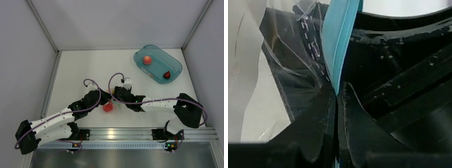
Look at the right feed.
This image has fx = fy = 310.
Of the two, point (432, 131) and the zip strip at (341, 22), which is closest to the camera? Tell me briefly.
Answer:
Going with the zip strip at (341, 22).
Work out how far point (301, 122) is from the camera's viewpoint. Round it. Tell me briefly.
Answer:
0.10 m from the camera.
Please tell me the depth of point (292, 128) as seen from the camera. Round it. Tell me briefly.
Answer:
Close to 0.09 m.
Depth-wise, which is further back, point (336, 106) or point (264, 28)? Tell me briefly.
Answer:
It would be point (264, 28).
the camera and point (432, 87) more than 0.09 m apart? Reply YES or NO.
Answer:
YES.
